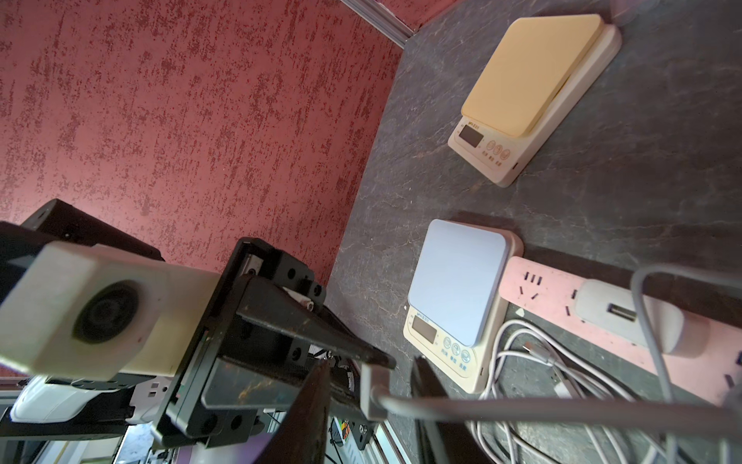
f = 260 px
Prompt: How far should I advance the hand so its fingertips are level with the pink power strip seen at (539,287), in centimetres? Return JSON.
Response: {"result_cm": 13.7}

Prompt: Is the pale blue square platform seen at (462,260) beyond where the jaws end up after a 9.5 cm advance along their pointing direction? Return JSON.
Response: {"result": true}

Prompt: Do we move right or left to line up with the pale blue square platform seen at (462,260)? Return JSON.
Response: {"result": "right"}

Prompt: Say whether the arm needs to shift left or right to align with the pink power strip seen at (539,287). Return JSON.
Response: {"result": "right"}

